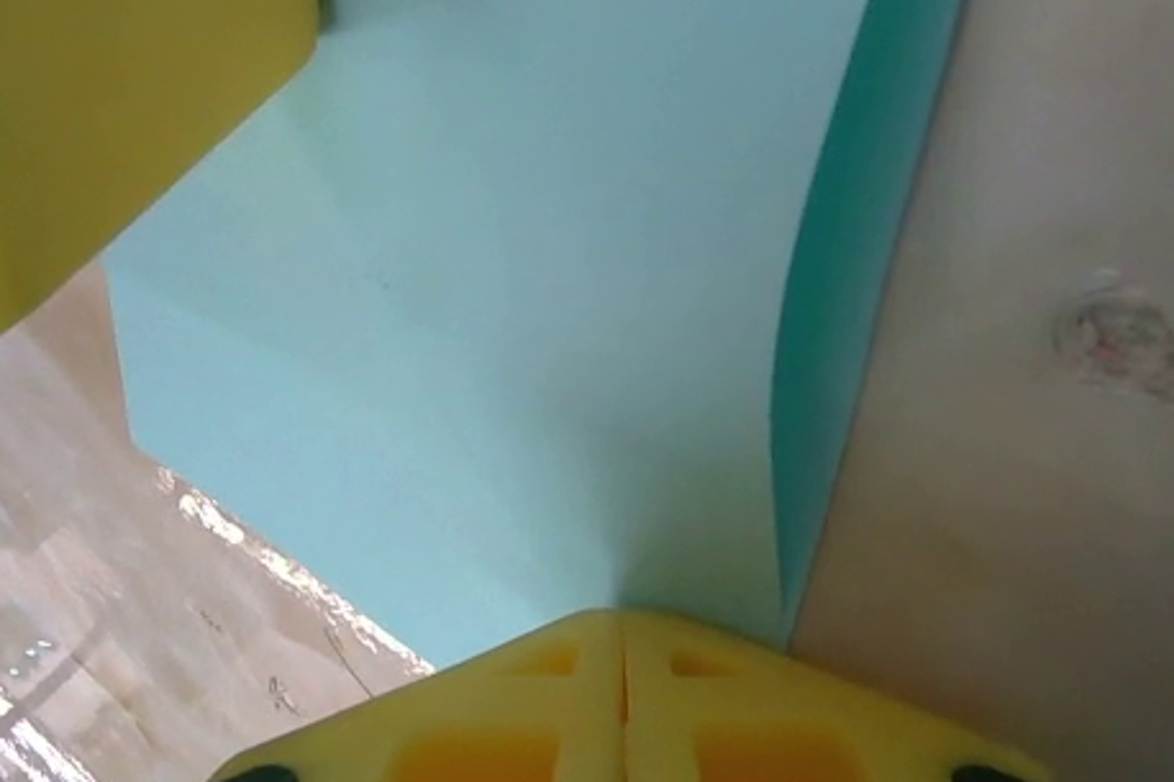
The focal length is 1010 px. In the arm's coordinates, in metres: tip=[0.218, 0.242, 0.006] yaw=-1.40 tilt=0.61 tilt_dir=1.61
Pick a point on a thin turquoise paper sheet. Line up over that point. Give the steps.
Thin turquoise paper sheet: at (503, 316)
Where the gripper would land: (635, 656)
Offset right in the picture ≈ -0.013 m
Offset up in the picture ≈ 0.032 m
Picture right, in the arm's axes = (cos(yaw), sin(yaw)) = (cos(-1.40), sin(-1.40)) = (0.170, -0.985)
Picture up, in the arm's axes = (-sin(yaw), cos(yaw)) = (0.985, 0.170)
Move = offset right × picture right + offset up × picture up = -0.013 × (0.170, -0.985) + 0.032 × (0.985, 0.170) = (0.029, 0.018) m
Target = tip + move = (0.218, 0.242) + (0.029, 0.018) = (0.247, 0.260) m
Distance to move = √(0.029² + 0.018²) = 0.034 m
Lined up before moving (within 0.02 m)? 0.034 ≥ 0.02, so no
